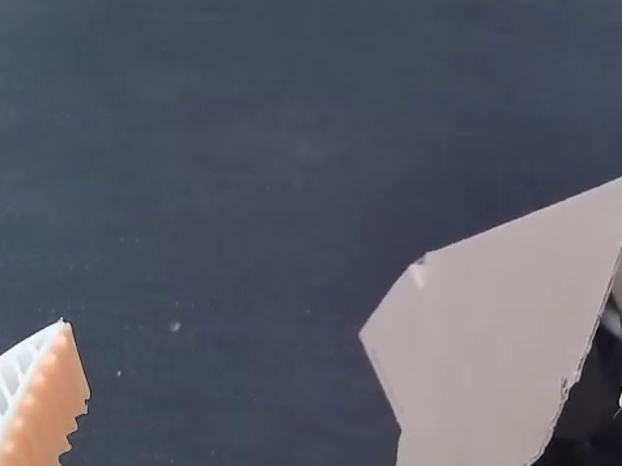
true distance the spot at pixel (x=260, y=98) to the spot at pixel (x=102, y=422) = 0.197 m
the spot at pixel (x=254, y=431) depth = 0.318 m
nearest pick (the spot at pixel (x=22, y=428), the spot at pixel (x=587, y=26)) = the spot at pixel (x=22, y=428)
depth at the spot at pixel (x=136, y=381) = 0.317 m
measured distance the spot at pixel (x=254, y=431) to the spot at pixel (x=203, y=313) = 0.061 m
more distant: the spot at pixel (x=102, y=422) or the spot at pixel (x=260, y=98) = the spot at pixel (x=260, y=98)
